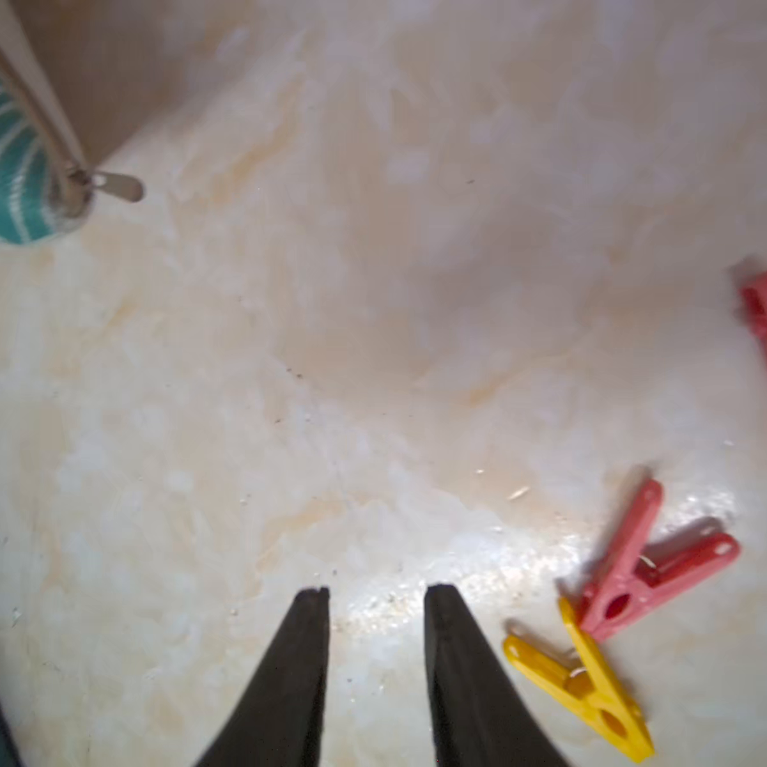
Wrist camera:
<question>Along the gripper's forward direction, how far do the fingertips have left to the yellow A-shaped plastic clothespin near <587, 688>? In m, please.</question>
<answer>Approx. 0.033 m.</answer>
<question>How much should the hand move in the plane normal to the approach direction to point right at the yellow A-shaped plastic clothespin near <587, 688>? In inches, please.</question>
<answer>2.9 in right, 3.1 in down.</answer>
